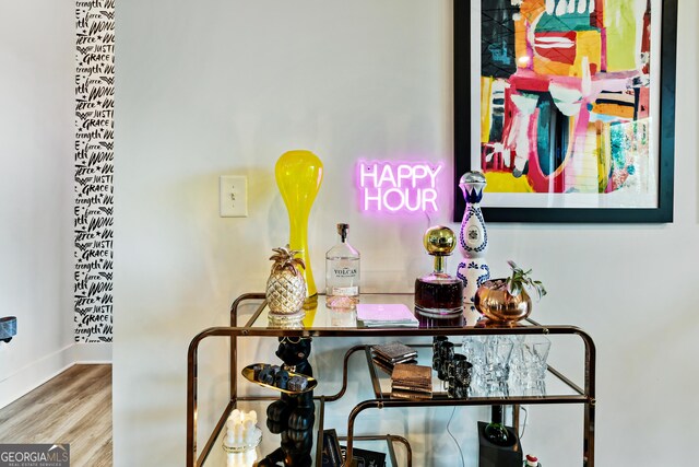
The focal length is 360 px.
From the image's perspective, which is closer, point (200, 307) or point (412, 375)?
point (412, 375)

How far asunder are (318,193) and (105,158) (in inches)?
107

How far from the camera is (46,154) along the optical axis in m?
2.63

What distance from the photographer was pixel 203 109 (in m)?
1.13

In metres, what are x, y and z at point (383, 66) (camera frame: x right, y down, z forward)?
(0.11, -0.53, 1.15)

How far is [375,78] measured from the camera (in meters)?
1.15

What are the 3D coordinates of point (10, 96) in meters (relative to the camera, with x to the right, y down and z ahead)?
(-2.18, -0.88, 2.32)

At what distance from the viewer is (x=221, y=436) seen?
43.0 inches

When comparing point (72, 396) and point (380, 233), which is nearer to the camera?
point (380, 233)

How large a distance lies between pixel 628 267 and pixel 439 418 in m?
0.80

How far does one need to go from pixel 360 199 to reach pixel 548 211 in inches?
23.7

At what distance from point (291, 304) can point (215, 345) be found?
45cm

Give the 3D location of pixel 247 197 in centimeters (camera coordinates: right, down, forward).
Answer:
(-32, -11, 113)

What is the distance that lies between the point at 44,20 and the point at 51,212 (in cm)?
138

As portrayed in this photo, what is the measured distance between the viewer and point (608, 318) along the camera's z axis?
1.19 metres

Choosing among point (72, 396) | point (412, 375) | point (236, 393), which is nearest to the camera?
point (412, 375)

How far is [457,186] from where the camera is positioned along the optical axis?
3.76 feet

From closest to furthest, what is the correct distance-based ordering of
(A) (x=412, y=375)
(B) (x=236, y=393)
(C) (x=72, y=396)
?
(A) (x=412, y=375), (B) (x=236, y=393), (C) (x=72, y=396)

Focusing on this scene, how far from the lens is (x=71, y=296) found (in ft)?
9.61

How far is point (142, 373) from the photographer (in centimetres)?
113

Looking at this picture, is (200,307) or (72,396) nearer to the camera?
(200,307)

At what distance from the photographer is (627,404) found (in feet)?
3.90

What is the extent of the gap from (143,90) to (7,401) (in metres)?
2.48
